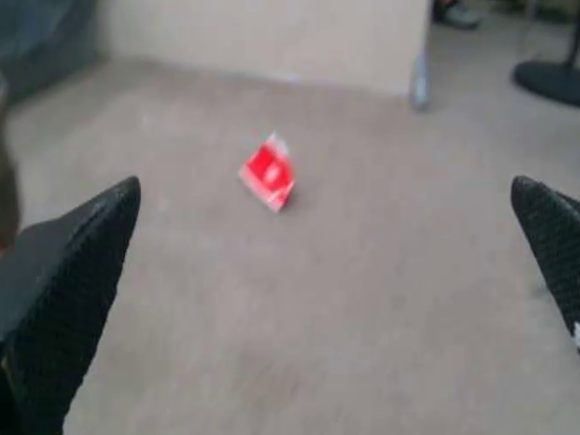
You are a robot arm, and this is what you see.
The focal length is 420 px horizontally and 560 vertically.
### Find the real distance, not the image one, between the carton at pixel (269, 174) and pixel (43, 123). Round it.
about 69 cm

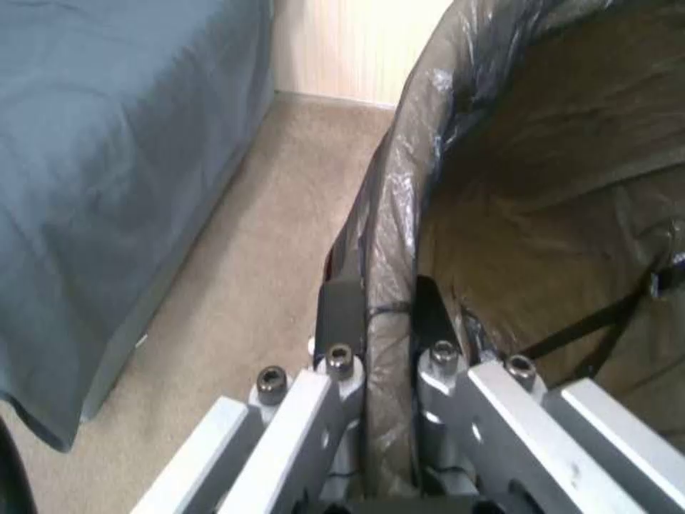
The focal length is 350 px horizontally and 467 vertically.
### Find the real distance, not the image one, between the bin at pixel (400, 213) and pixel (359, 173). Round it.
about 73 cm

